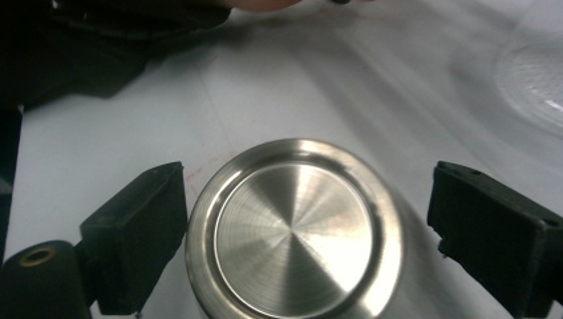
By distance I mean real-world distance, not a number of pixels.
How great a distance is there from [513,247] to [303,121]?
0.318 feet

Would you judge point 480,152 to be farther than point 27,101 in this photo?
No

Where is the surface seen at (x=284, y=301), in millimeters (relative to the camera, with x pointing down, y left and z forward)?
(42, -1, 84)

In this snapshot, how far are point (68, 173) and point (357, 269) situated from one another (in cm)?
14.4

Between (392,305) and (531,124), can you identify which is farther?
(531,124)

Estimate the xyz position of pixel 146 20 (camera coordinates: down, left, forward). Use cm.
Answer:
(-7.6, 7.4, 15.8)

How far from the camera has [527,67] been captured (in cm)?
14.2

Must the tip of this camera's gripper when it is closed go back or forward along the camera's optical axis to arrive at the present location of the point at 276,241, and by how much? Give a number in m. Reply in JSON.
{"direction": "back", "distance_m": 0.019}

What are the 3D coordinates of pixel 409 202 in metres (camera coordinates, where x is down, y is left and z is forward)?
(0.017, -0.051, 0.113)

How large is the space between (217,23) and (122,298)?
147mm

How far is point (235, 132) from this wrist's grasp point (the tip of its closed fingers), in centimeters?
4.9

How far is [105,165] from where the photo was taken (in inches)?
5.66

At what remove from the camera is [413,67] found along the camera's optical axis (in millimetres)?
152

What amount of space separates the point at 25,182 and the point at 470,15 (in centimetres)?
26.0

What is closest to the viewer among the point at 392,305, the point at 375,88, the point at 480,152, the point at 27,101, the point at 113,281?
the point at 113,281

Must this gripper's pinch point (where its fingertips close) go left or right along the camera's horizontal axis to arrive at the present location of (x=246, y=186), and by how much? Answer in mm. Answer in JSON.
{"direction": "left", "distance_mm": 21}

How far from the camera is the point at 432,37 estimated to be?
0.16 m

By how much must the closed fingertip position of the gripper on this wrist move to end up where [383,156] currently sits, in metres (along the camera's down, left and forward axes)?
(-0.008, -0.036, 0.014)

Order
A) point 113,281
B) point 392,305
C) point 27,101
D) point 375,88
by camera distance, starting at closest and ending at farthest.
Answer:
point 113,281 → point 392,305 → point 375,88 → point 27,101

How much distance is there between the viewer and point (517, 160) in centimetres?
11.7

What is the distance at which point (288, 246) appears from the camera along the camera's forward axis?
0.09 metres

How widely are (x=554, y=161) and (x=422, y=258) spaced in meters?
0.07

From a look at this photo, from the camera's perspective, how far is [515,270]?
61 millimetres

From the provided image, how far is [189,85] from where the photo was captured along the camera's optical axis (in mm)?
167

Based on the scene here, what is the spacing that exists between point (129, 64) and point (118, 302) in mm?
148

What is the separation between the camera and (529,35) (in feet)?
0.51

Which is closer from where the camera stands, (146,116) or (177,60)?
(146,116)
